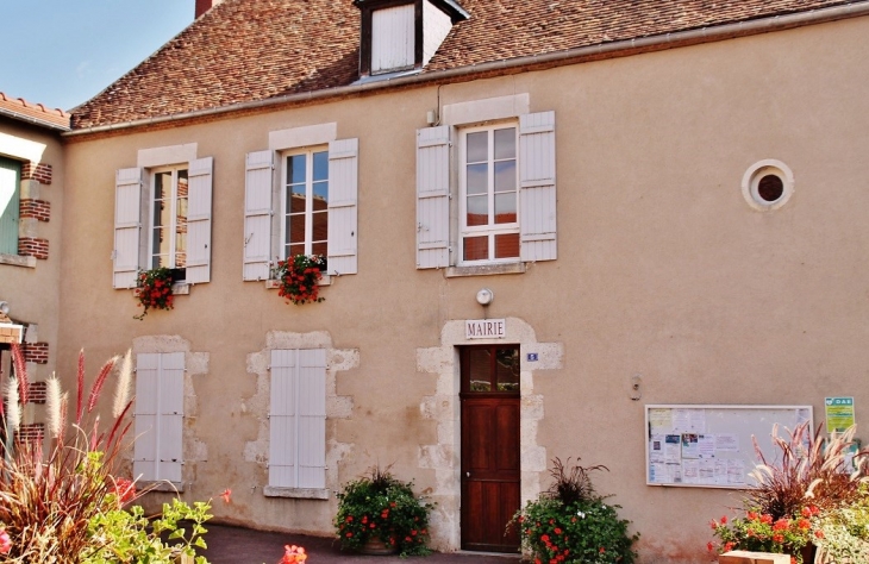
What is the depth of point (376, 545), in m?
9.055
